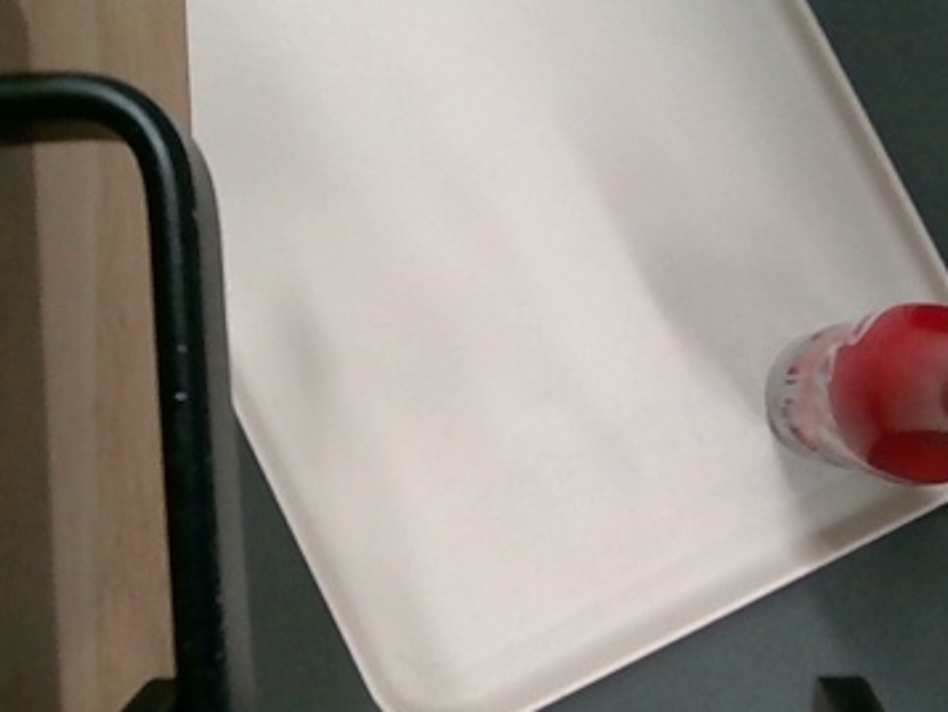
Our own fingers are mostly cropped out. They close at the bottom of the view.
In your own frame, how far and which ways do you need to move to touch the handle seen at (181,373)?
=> 2 in left, then 2 in up, then 0 in back
